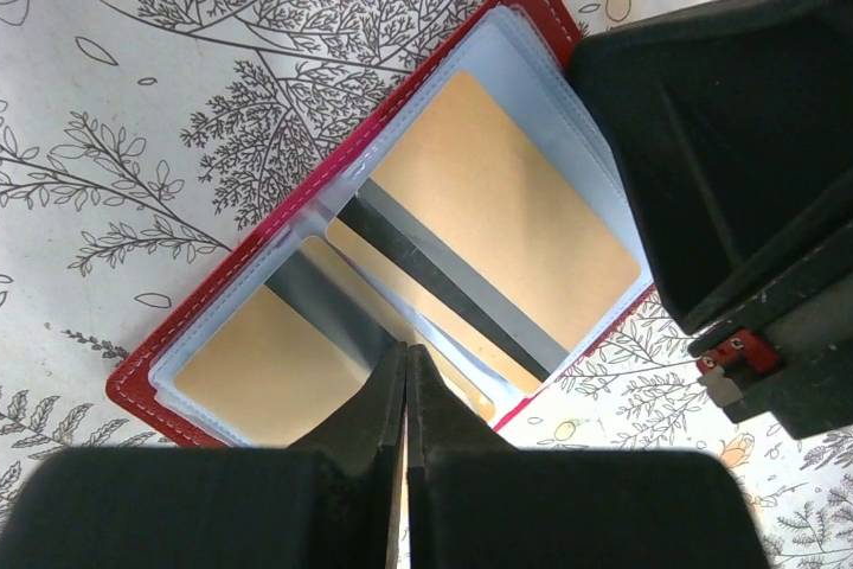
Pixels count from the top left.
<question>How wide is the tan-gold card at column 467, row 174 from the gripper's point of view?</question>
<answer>37mm</answer>
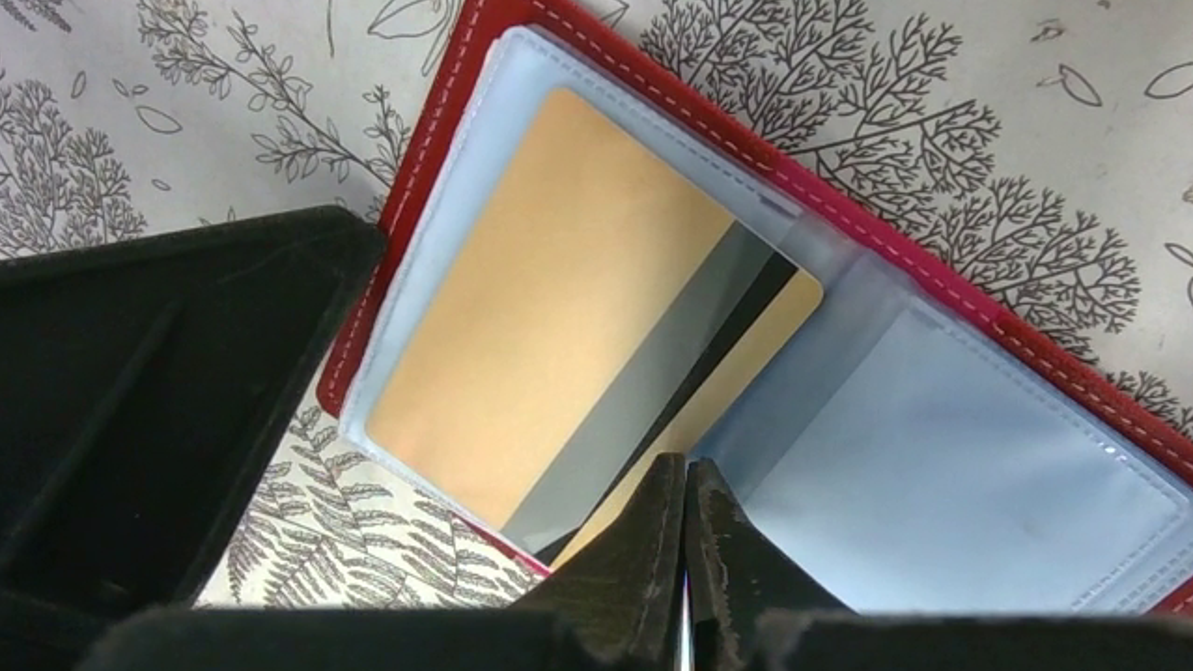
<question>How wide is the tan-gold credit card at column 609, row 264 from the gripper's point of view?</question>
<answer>46mm</answer>
